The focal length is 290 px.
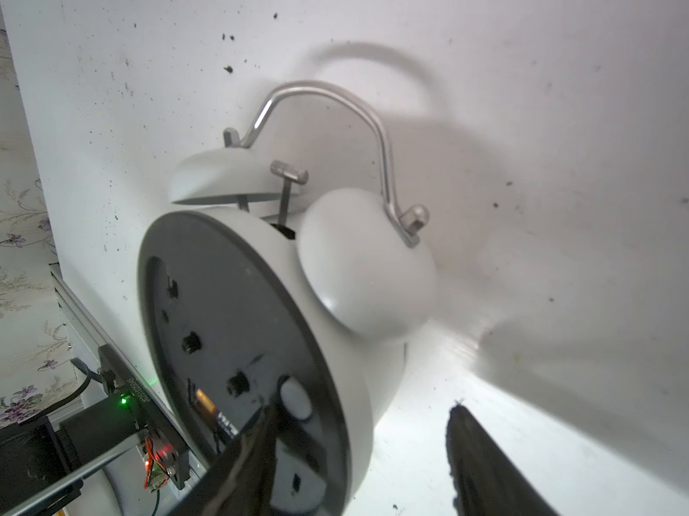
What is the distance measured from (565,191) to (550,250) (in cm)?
1.6

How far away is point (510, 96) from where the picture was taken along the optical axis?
0.266ft

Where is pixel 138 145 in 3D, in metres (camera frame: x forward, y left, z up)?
(0.221, 0.152, 0.078)

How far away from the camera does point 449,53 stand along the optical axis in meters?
0.09

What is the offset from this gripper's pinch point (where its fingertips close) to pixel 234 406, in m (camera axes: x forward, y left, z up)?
(0.008, 0.043, 0.001)

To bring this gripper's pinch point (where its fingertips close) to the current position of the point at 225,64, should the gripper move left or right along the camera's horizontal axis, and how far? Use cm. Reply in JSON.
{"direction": "left", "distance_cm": 6.4}

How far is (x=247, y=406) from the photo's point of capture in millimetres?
99

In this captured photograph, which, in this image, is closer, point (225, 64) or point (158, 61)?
point (225, 64)

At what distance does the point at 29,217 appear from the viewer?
465 mm

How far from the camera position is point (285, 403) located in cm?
8.6

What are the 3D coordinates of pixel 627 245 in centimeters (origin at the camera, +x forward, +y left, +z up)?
(7.4, -7.6, 0.3)

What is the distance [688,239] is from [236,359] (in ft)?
0.42

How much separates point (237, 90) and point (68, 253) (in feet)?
1.39

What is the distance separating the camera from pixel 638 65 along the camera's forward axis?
6.5 cm

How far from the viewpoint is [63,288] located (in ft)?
1.57

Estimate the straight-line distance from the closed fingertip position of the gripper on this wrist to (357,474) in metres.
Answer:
0.02

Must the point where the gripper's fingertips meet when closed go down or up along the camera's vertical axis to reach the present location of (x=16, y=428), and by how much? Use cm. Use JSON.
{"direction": "down", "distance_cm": 10.4}

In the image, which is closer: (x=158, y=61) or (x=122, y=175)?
(x=158, y=61)

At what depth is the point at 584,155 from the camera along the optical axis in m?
0.07

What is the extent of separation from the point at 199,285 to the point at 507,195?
102 mm

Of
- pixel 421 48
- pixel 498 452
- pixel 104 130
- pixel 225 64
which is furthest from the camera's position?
pixel 104 130

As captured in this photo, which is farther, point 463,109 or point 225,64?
point 225,64

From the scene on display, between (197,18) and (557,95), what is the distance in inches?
6.70

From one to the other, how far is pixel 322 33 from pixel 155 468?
0.45 metres

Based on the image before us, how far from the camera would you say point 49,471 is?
29.0cm

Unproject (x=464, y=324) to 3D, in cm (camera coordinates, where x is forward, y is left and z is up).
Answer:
(10.5, -4.5, -2.3)

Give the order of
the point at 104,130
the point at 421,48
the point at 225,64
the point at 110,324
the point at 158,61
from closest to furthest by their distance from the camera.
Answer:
the point at 421,48, the point at 225,64, the point at 158,61, the point at 104,130, the point at 110,324
